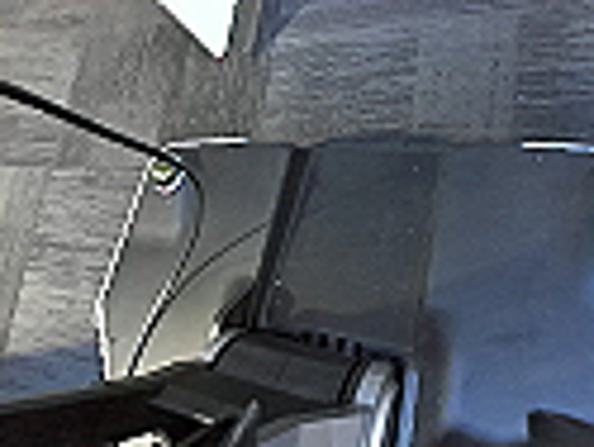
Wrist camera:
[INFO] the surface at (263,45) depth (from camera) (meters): 0.909
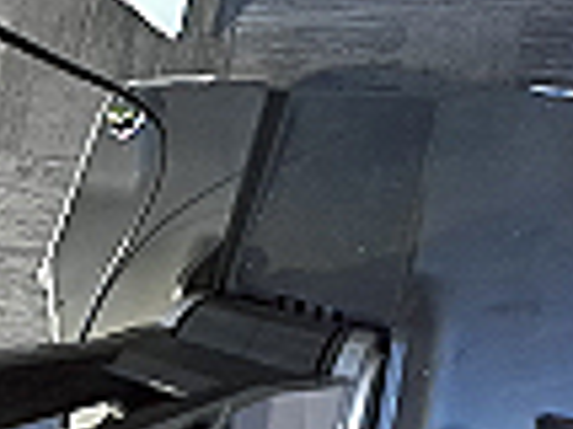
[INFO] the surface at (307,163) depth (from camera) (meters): 0.494
